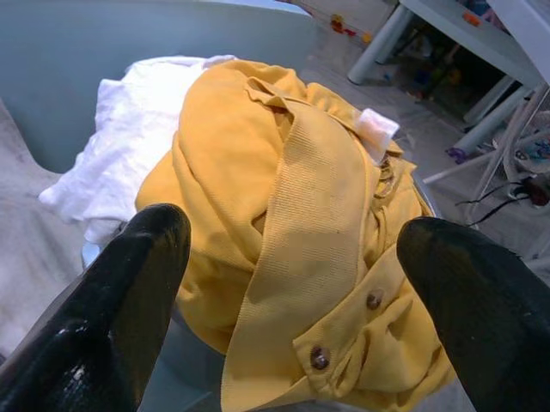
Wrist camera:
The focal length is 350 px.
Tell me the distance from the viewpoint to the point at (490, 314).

The camera is 6.7cm from the point at (490, 314).

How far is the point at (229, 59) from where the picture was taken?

Maybe 36.5cm.

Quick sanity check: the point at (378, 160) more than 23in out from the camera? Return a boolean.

false

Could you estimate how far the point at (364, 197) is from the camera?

I'd say 22.3cm.

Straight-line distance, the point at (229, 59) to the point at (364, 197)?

I get 23.0cm.

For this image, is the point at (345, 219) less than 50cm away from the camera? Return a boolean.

true

